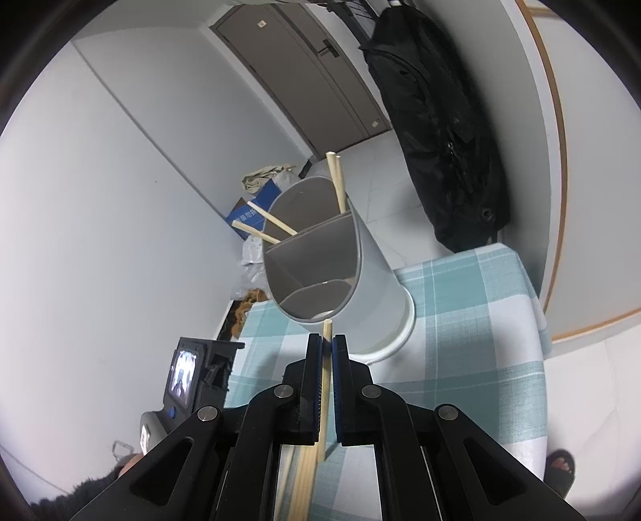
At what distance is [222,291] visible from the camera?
1.265m

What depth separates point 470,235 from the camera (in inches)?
14.38

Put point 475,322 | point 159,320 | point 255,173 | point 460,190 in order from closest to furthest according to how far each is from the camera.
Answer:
point 475,322
point 460,190
point 159,320
point 255,173

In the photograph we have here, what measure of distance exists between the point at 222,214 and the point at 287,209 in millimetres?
1309

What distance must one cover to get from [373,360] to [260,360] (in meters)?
0.195

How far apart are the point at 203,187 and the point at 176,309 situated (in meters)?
0.735

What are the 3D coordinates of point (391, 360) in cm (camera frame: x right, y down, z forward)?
(6.8, 9.0, 25.2)

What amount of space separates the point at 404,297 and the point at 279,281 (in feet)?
0.438

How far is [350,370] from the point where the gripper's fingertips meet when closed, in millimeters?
36

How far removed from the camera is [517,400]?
0.481 ft

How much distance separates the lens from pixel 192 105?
1.213m

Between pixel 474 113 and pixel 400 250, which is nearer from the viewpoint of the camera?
pixel 474 113

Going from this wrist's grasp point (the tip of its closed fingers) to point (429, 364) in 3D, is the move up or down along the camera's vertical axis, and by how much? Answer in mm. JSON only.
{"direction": "down", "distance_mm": 52}

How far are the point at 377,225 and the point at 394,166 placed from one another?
0.600 m

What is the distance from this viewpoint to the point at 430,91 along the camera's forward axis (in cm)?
21.8

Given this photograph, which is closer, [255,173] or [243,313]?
[243,313]

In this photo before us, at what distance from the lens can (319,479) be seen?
0.639 feet

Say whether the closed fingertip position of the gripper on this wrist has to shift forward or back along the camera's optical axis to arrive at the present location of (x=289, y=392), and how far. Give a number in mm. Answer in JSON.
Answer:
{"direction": "back", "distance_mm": 52}

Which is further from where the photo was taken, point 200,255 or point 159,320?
point 200,255

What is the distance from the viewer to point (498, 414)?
150 millimetres

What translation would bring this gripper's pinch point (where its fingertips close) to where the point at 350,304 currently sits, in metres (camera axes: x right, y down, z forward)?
(0.016, -0.015, 0.065)

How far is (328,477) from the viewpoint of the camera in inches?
7.57

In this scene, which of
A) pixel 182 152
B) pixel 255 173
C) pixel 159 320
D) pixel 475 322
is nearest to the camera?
pixel 475 322

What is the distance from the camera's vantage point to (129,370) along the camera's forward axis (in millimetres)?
735

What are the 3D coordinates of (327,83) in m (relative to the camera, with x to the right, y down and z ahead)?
(-0.011, -1.766, 1.750)

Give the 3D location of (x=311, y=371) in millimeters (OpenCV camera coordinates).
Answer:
(-7, 37, 92)

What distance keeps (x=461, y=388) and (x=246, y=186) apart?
161.5cm
